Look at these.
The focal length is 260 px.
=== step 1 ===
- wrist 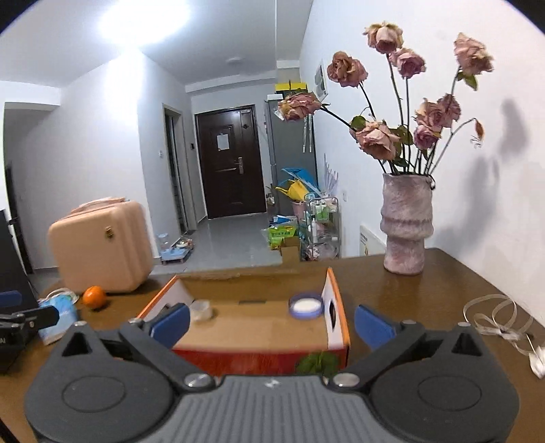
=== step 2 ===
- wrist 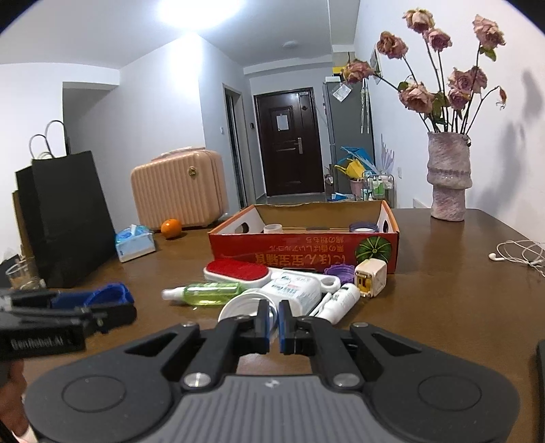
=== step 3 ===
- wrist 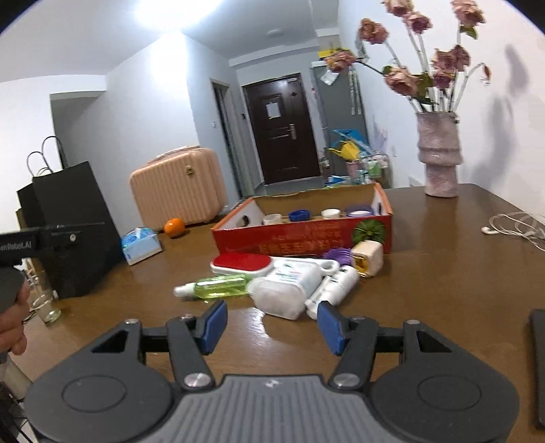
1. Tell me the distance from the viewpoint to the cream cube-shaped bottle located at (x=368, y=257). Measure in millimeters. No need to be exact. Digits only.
343
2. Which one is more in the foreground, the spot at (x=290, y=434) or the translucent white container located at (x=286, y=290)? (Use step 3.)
spot at (x=290, y=434)
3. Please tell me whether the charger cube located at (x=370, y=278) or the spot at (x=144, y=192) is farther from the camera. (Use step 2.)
spot at (x=144, y=192)
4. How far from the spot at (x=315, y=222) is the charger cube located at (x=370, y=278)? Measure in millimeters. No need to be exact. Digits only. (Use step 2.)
315
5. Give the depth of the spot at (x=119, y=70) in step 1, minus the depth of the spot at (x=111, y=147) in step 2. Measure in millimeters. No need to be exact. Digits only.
-946
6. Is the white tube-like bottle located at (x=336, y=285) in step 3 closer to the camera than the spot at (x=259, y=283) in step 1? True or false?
True
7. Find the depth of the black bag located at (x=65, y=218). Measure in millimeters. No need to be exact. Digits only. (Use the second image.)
471
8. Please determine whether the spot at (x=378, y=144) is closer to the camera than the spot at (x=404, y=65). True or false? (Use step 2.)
False
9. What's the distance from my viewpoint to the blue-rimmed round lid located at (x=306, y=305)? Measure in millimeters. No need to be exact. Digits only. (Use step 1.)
482
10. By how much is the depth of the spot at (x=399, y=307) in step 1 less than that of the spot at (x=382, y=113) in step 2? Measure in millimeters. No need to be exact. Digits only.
1666
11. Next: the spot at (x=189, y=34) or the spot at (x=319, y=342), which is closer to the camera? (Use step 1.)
spot at (x=319, y=342)
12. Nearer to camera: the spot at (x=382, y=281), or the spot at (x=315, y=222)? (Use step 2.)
spot at (x=382, y=281)
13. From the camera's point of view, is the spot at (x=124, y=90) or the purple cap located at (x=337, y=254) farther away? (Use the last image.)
spot at (x=124, y=90)
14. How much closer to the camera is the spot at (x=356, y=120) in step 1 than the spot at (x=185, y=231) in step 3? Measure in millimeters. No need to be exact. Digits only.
350
